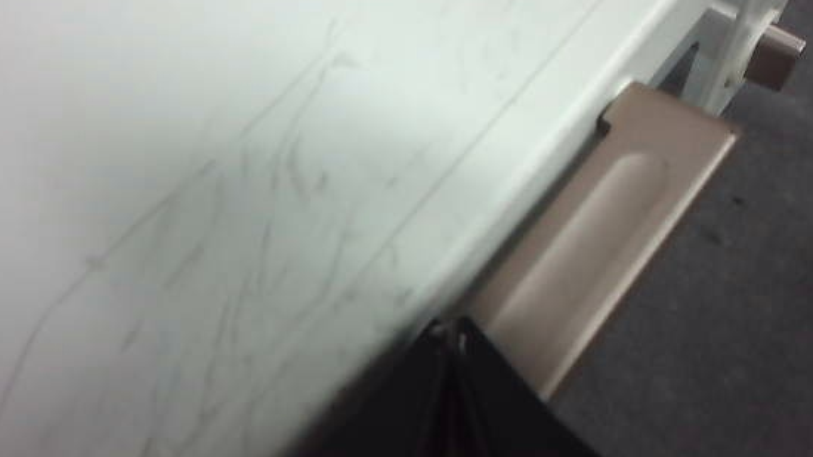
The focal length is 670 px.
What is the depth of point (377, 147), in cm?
13.6
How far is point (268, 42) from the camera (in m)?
0.152
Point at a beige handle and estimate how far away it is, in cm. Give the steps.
Pixel: (544, 302)
Edges: (551, 199), (643, 265)
Size in pixels = √((643 − 551)² + (265 − 199)²) = 113 px
Real size ≈ 2.3 cm
Depth = focal length × real size ÷ size in pixels = 670 × 2.3 ÷ 113 = 13.6 cm
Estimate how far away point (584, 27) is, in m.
0.143
